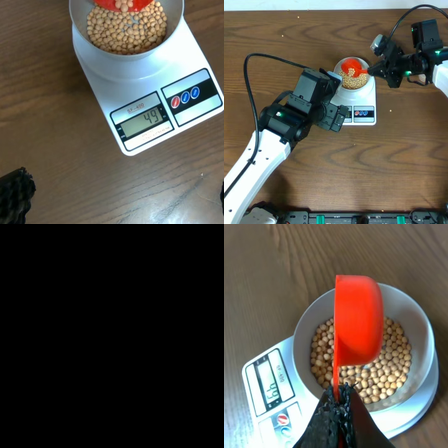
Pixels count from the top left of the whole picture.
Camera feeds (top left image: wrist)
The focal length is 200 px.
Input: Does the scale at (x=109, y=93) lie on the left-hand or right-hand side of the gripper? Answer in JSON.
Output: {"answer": "left"}
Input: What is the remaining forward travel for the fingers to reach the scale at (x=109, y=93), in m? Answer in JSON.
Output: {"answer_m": 0.170}
